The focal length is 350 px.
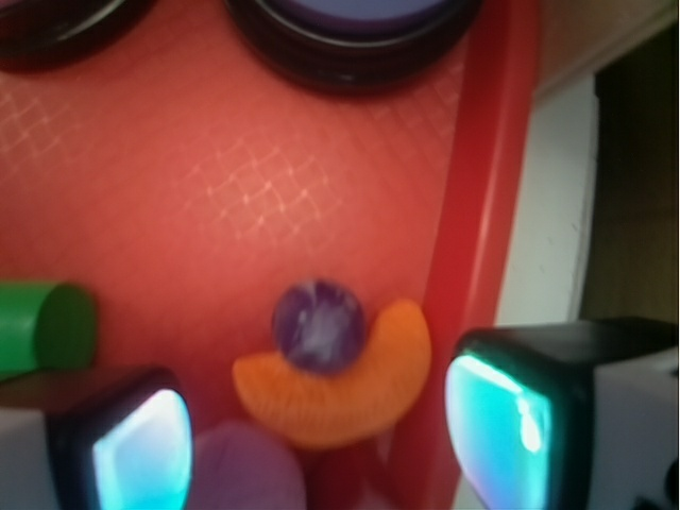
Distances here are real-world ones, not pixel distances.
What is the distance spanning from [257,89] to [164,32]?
0.039m

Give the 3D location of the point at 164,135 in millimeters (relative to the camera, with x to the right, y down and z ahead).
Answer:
(-54, -43, 117)

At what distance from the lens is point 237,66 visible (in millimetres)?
121

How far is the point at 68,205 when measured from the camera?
0.113m

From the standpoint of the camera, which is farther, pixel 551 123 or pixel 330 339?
pixel 551 123

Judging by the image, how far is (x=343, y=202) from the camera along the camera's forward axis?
123 millimetres

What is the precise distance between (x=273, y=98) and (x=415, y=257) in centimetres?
7.5

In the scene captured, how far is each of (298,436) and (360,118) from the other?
106 millimetres

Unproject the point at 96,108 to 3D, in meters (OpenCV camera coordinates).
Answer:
(-0.078, -0.052, 0.115)

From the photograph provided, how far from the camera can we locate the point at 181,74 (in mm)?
118

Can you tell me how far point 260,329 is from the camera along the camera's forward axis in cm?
11.7

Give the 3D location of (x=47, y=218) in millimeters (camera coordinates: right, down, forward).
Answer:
(-93, -14, 112)

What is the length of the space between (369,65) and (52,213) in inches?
4.56

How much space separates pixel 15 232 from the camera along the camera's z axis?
4.35 inches

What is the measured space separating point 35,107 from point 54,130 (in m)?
0.012

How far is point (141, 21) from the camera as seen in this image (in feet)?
0.383

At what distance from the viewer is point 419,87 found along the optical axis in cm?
12.7

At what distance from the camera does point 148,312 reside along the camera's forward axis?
11.4 centimetres

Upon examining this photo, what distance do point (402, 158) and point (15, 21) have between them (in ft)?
0.455
